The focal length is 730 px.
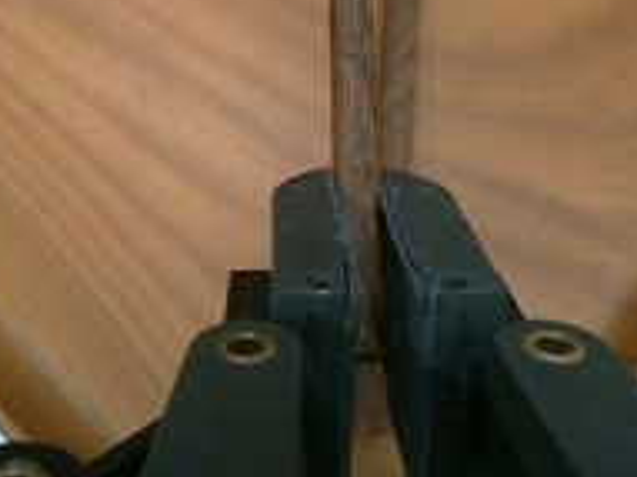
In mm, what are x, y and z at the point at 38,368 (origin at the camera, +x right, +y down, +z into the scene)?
(-51, 24, 132)

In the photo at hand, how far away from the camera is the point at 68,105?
0.145m

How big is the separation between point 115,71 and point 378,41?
54 mm

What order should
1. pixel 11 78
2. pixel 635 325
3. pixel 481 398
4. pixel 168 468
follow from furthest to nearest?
pixel 11 78 → pixel 635 325 → pixel 481 398 → pixel 168 468

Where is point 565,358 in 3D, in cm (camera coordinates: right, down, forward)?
(2.4, 1.1, 7.1)

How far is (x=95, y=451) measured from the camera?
0.126m

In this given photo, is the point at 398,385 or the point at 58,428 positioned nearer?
the point at 398,385

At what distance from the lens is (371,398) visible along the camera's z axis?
4.16 inches

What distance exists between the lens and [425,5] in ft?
0.481

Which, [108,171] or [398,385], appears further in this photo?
[108,171]

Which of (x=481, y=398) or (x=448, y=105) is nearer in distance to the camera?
(x=481, y=398)

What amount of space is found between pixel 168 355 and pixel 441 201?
0.061m

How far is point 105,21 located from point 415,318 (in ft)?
0.341

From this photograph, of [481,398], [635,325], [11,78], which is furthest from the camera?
[11,78]

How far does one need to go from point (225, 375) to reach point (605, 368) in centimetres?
3.6

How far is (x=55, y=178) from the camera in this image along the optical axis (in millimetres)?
141

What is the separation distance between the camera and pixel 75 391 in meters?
0.131

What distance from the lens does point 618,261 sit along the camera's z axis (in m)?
0.131

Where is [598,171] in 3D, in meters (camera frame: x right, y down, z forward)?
(0.052, -0.013, 0.136)

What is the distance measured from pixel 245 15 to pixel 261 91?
0.060 feet

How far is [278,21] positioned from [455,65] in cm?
3.7

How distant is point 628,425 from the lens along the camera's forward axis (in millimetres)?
62

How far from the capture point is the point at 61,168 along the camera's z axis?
141mm
